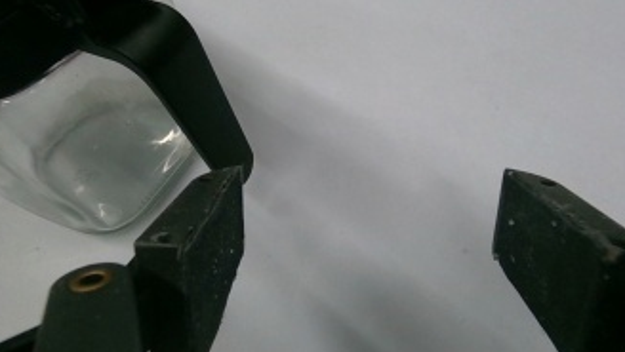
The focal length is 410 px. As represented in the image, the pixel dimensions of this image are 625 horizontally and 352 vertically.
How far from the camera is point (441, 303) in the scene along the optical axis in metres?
0.12

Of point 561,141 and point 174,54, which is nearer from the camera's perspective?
point 174,54

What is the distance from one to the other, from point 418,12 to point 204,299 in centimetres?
18.4

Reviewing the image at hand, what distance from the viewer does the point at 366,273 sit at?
132mm

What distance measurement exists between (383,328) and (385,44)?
0.428 ft

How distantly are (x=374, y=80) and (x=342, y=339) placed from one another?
11.0 centimetres

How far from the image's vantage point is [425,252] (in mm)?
134

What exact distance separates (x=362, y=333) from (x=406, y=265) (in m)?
0.03

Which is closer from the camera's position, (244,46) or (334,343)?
(334,343)

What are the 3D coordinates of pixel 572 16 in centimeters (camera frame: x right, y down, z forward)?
(12.6, -7.7, 19.2)

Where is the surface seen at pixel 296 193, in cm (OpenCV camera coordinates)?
(-0.6, 0.6, 15.3)

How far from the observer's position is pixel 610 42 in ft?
0.58

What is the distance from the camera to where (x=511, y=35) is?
7.42 inches

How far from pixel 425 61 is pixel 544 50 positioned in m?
0.05

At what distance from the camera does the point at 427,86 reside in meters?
0.18

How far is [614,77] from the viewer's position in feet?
0.55

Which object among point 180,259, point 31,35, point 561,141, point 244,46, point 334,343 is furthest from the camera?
point 244,46

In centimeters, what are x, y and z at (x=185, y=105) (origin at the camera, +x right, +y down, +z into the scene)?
(-3.3, -1.8, 10.9)

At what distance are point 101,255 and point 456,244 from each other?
4.77 inches

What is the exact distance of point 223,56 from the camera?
204 millimetres

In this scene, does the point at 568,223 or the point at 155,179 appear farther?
the point at 155,179

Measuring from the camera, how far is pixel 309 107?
177 mm

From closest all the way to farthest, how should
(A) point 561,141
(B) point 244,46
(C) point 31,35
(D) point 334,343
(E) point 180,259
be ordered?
1. (E) point 180,259
2. (C) point 31,35
3. (D) point 334,343
4. (A) point 561,141
5. (B) point 244,46
